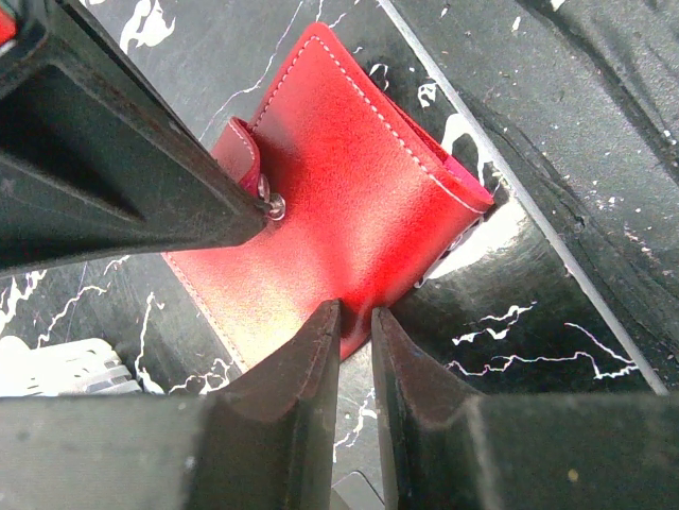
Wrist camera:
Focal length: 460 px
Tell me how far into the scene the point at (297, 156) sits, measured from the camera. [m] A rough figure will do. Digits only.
0.15
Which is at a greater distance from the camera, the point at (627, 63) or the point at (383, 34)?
point at (383, 34)
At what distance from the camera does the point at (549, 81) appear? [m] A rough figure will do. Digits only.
0.13
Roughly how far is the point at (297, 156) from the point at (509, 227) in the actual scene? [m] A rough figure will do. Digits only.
0.07
